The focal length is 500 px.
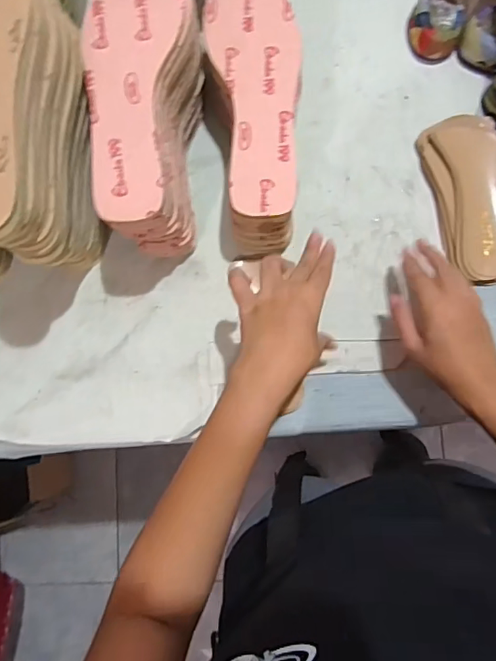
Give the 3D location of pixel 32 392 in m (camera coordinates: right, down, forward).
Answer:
(-0.224, 0.064, 0.536)

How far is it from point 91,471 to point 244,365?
1.057 meters

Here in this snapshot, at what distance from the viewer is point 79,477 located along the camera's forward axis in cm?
129.4

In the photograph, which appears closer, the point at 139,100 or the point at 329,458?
the point at 139,100

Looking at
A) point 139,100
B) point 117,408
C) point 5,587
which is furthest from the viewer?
point 5,587

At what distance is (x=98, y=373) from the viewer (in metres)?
0.533

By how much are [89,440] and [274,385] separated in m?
0.246

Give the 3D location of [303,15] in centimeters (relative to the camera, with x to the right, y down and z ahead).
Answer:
(6.3, -35.7, 55.0)

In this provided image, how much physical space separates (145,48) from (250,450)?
0.329 meters

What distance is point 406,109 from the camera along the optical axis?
1.692ft

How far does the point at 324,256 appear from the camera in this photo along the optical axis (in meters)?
0.440

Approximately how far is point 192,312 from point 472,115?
35.4 centimetres

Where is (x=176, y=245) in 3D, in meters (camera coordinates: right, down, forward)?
(-0.071, -0.085, 0.504)

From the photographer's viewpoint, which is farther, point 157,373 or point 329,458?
point 329,458

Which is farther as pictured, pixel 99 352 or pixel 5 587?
pixel 5 587

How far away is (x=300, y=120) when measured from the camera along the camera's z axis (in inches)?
20.71

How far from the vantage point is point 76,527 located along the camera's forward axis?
4.303 feet

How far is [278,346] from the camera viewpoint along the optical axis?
1.221 feet

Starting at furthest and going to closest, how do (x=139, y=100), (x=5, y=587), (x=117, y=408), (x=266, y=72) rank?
(x=5, y=587)
(x=117, y=408)
(x=266, y=72)
(x=139, y=100)

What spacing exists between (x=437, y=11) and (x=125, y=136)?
0.343 metres

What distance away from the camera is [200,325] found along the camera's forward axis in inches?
20.59

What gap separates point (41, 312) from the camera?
0.550m

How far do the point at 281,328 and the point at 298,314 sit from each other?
0.019 meters
